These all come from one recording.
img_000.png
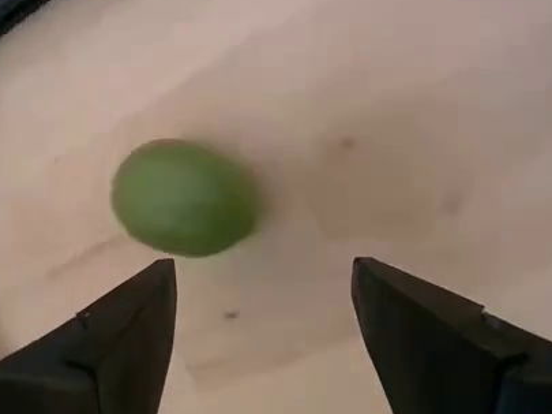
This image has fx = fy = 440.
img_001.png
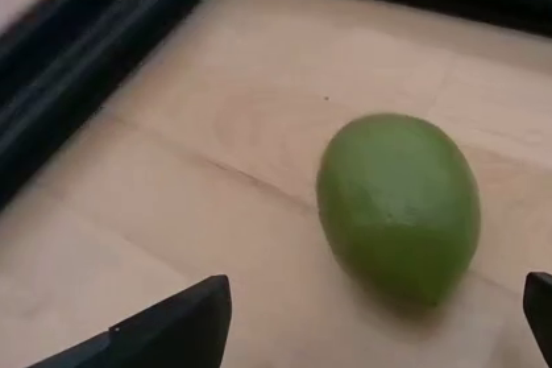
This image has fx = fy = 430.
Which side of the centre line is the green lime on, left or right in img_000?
Left
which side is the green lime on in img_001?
Right
